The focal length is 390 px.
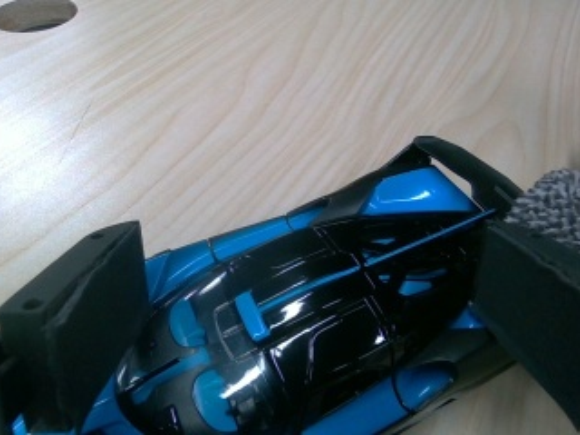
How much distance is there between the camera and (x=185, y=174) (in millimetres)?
159

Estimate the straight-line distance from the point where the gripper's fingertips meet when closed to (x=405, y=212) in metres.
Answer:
0.029

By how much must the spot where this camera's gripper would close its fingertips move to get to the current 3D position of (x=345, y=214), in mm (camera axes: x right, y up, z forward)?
(11, 7, 1)

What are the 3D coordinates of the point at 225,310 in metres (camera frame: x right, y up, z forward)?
(-0.015, -0.022, 0.091)

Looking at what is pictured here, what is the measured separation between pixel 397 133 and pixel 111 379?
6.14 inches

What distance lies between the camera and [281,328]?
8.6cm

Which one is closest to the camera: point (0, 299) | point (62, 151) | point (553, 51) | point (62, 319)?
point (62, 319)

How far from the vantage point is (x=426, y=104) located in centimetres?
20.2

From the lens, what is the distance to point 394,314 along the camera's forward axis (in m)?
0.091

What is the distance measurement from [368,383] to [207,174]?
4.09 inches

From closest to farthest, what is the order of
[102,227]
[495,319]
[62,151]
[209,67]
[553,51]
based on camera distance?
[495,319]
[102,227]
[62,151]
[209,67]
[553,51]

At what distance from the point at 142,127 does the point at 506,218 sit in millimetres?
147

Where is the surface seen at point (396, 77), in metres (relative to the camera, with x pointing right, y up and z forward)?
(0.057, 0.076, 0.216)

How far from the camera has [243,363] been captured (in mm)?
84

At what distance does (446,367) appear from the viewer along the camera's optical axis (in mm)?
90

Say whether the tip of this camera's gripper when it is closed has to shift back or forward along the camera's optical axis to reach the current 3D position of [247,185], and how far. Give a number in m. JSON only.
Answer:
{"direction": "forward", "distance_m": 0.044}

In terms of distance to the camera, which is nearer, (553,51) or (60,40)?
(60,40)

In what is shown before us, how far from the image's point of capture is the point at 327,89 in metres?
0.202

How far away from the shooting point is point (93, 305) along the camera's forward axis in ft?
0.219

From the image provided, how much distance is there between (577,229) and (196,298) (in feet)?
0.291

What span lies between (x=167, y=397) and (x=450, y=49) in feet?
0.800

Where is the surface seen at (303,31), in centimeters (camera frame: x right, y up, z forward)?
(0.8, 11.4, 23.9)

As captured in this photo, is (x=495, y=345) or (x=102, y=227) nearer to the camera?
(x=495, y=345)

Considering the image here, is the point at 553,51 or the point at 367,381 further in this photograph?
the point at 553,51

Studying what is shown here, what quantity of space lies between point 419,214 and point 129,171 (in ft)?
0.369

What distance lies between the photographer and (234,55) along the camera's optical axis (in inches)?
8.50

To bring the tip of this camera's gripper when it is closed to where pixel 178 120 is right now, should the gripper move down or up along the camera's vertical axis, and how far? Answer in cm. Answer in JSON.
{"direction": "up", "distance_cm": 5.1}
